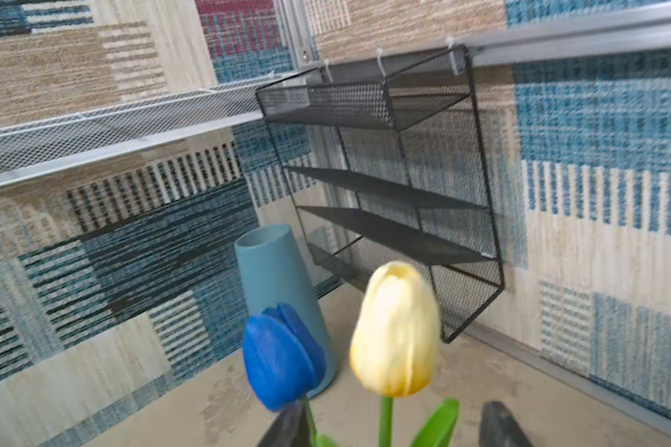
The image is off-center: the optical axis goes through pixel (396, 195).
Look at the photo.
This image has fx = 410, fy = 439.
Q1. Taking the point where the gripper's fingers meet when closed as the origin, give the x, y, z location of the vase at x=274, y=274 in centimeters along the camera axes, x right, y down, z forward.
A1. (-14.6, 3.6, 40.4)

